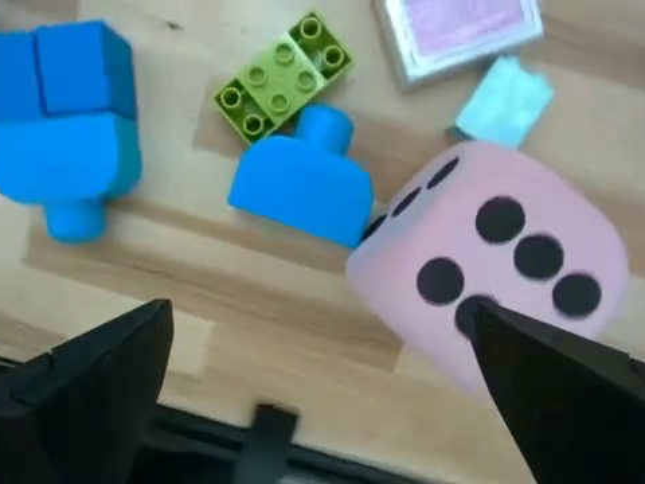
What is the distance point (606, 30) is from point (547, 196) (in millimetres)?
133

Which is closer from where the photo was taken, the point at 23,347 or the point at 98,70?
the point at 98,70

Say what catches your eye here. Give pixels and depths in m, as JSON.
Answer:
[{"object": "pink die", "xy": [492, 262], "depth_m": 0.157}, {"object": "blue block", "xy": [304, 175], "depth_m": 0.199}, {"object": "green block", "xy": [282, 74], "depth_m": 0.202}]

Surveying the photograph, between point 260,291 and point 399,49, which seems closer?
point 399,49

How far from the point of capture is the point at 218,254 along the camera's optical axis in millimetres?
229

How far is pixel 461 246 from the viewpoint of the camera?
156mm

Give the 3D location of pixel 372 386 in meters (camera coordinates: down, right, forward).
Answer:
(0.079, 0.027, 0.240)

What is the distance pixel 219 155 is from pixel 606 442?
0.196m

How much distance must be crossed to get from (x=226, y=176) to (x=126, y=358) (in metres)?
0.157

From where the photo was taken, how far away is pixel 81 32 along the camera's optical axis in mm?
184

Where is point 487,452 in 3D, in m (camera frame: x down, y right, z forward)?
(0.116, 0.090, 0.247)

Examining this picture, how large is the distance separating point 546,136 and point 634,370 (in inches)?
7.35

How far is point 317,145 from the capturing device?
0.199 m

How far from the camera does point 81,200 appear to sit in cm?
19.5

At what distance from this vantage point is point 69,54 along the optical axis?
7.26 inches

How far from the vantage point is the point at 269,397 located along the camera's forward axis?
0.238 metres

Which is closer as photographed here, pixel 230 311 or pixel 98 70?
pixel 98 70

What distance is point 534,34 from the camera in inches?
8.23
